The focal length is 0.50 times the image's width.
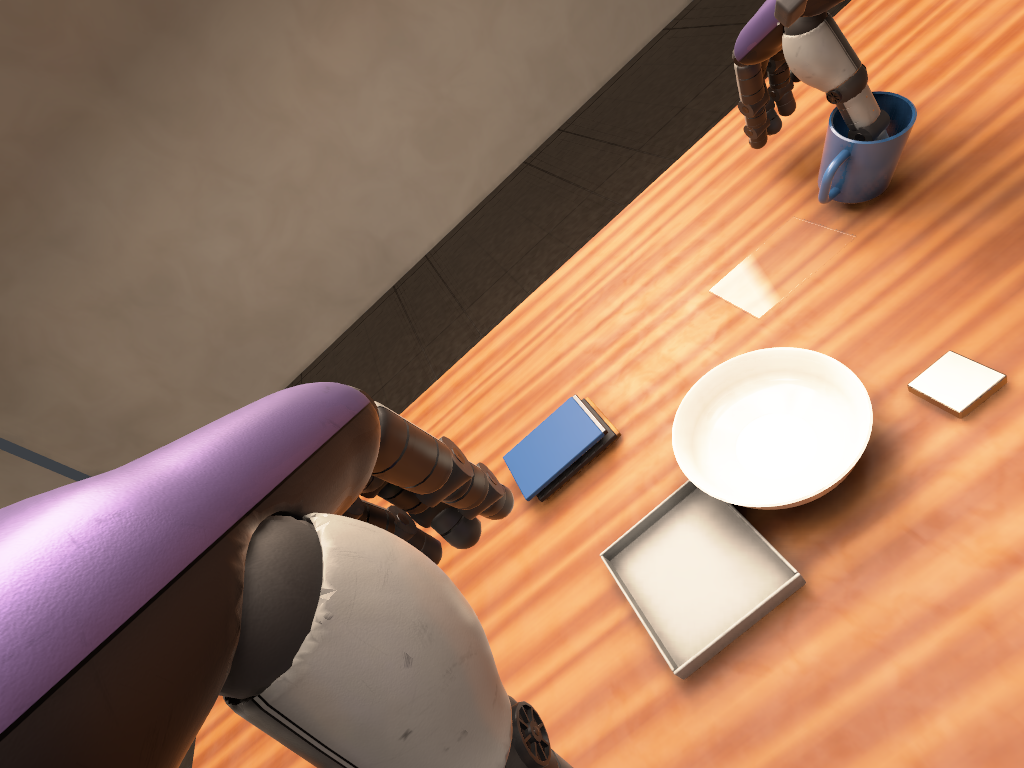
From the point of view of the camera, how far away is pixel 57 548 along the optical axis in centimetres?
8.4

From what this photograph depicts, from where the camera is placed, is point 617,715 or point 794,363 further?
point 794,363

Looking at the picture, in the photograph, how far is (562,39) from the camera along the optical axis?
351.4 cm

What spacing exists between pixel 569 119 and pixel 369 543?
4.151 m

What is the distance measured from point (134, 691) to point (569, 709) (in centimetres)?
53.1

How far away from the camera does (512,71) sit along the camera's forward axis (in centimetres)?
350.6

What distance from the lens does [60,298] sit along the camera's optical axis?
3.268 m

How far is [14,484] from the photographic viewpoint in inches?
133.65

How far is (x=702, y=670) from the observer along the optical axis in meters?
0.469

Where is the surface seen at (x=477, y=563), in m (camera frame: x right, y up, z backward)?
(-0.046, -0.238, -0.696)

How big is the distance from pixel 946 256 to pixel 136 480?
2.345ft

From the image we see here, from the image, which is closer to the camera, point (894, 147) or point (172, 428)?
point (894, 147)

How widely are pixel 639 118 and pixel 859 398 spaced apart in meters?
3.136

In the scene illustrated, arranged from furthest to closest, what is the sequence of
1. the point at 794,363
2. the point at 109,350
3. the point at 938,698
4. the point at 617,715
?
the point at 109,350 > the point at 794,363 > the point at 617,715 > the point at 938,698

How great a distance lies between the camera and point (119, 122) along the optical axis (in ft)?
9.668

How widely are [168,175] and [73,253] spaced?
752 millimetres

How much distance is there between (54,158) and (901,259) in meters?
3.955

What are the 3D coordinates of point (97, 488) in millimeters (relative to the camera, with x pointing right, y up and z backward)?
(-78, -20, -99)

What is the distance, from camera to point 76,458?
378.9cm

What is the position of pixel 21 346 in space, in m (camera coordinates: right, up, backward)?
(-3.104, 0.237, -3.324)

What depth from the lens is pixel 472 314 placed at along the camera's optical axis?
297.8 centimetres

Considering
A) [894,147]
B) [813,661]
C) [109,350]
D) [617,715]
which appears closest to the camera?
[813,661]

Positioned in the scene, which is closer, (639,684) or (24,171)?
(639,684)
